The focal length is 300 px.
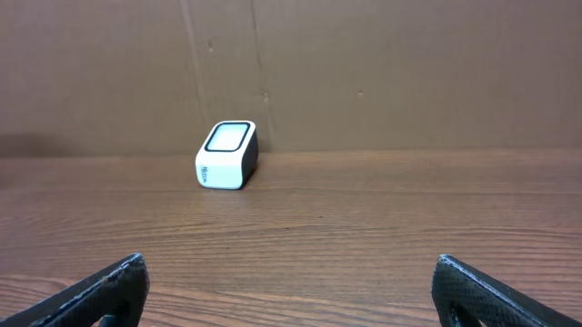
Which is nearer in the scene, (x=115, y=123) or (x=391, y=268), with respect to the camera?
(x=391, y=268)

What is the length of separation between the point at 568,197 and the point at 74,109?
1.00 metres

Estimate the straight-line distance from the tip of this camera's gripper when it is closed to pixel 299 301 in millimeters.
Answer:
235

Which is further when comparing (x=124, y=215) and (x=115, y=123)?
(x=115, y=123)

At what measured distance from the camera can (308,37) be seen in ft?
1.81

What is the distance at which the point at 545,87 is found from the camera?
0.51 m

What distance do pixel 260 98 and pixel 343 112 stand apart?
174 mm

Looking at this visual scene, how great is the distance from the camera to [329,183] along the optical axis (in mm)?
512

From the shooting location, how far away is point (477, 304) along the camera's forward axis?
72mm

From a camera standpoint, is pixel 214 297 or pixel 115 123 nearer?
pixel 214 297

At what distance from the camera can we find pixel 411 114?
574mm

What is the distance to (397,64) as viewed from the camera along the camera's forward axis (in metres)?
0.54

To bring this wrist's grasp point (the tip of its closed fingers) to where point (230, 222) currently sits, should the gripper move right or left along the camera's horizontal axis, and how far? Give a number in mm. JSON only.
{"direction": "left", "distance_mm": 86}

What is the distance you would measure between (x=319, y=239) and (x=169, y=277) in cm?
19.0

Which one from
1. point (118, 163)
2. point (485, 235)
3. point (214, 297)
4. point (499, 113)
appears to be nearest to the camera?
point (214, 297)

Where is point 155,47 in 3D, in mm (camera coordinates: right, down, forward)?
(-280, -243, 620)

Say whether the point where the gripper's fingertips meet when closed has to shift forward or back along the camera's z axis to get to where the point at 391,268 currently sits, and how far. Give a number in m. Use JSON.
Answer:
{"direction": "forward", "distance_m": 0.234}

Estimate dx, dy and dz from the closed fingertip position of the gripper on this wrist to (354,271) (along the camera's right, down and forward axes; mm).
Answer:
(75, 88, 237)

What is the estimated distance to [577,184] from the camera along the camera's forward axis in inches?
17.12

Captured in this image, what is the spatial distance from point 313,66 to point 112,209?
1.469ft

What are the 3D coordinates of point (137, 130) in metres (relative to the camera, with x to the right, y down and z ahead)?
(-0.366, -0.078, 0.714)

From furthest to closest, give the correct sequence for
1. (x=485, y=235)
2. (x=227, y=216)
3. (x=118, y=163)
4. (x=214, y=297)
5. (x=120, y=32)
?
1. (x=118, y=163)
2. (x=120, y=32)
3. (x=227, y=216)
4. (x=485, y=235)
5. (x=214, y=297)

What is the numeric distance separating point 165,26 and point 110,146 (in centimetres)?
35.0

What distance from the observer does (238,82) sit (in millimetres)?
616

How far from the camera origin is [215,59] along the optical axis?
605 mm

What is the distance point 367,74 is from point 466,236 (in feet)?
1.09

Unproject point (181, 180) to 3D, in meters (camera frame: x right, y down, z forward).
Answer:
(-0.211, 0.036, 0.582)
